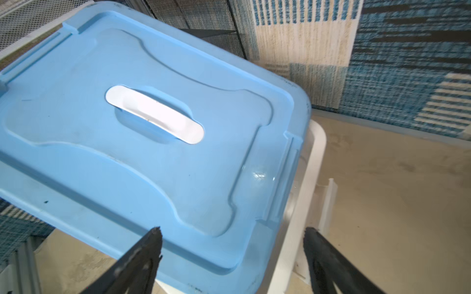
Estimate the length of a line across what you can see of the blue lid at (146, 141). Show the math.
True size ≈ 23.7 cm
Edge pixels: (97, 248), (194, 37)
Apparent size = √((194 - 97)² + (248 - 37)²) = 232 px
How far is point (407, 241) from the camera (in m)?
0.250
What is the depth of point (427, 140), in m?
0.325
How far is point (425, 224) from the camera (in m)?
0.255
